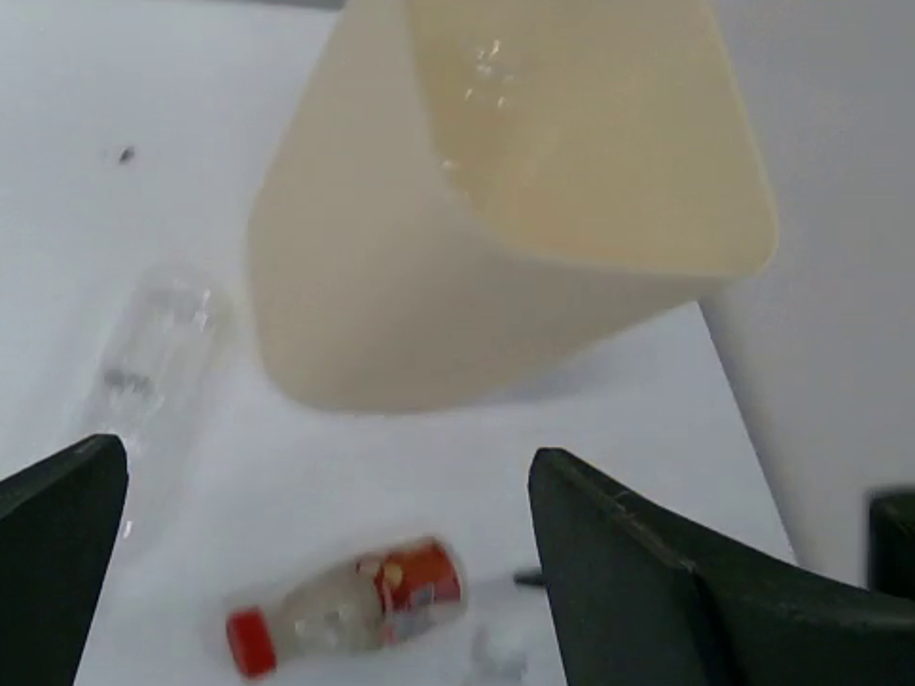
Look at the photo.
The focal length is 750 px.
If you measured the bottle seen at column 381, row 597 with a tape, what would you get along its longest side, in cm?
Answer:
roughly 14.7 centimeters
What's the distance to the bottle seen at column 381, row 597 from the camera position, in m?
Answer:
roughly 0.444 meters
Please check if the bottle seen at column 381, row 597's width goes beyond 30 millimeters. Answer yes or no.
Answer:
yes
